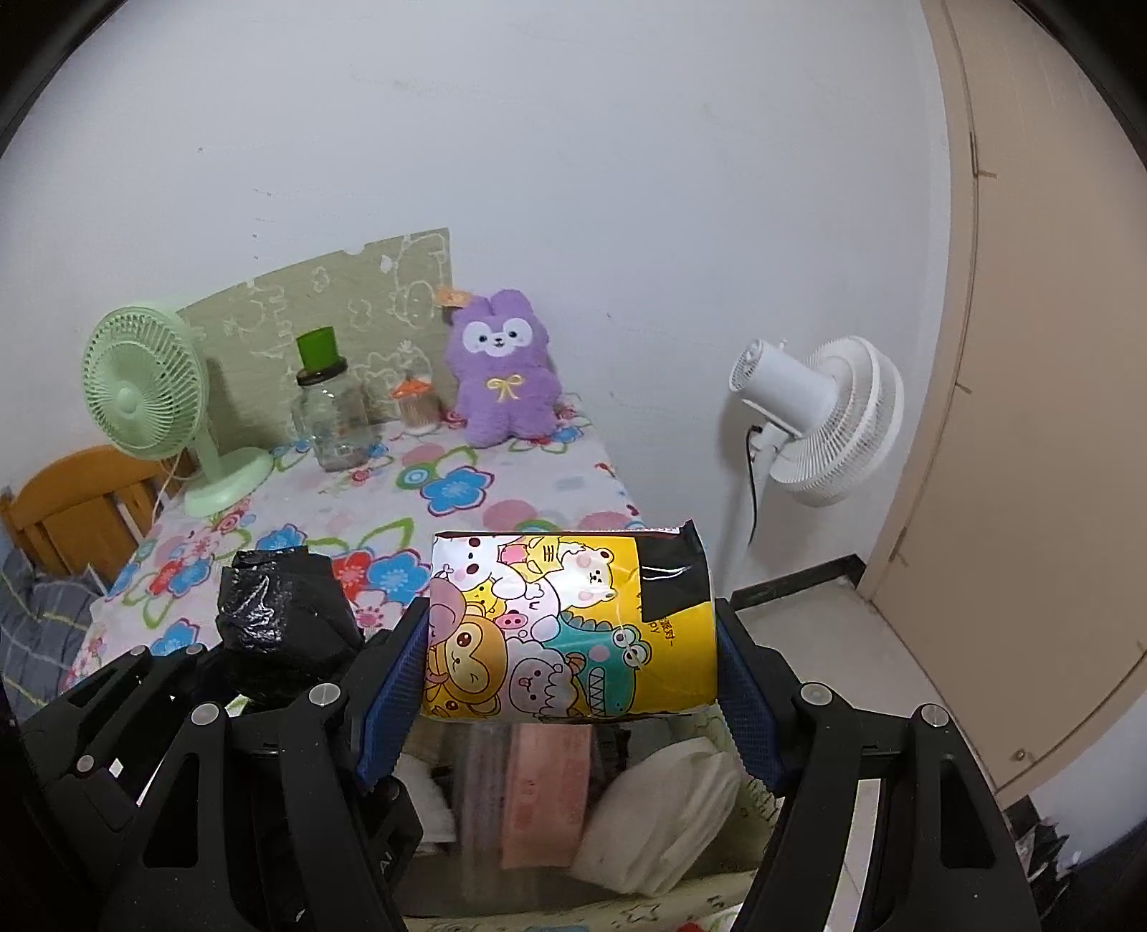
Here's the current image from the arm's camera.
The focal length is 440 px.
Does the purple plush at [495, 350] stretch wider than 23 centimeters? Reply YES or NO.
NO

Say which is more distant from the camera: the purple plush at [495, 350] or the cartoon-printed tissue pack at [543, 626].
purple plush

